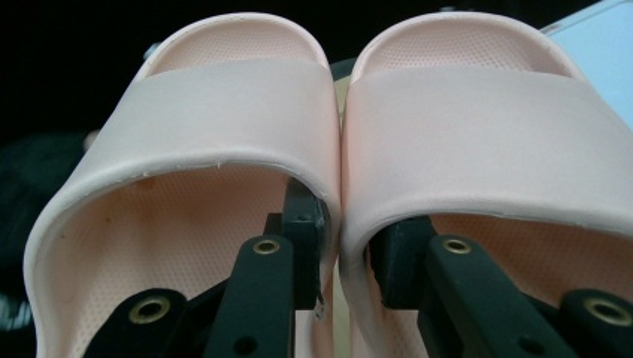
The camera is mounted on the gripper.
[request] Using depth, how far is the straps at pixel <224, 112> from pixel <463, 200>?
[reply] 6.8cm
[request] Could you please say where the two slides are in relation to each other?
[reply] The two slides are right next to each other, side by side.
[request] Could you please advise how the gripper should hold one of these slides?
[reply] Gently, by the edge of its strap.
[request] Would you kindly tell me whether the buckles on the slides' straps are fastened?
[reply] The straps are plain, with no visible buckles.
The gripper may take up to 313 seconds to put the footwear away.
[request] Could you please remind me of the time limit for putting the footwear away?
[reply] The time limit is 313 seconds.
[request] Tell me: pixel <161, 246> or the straps at pixel <224, 112>, which is nearer the camera?
[reply] the straps at pixel <224, 112>
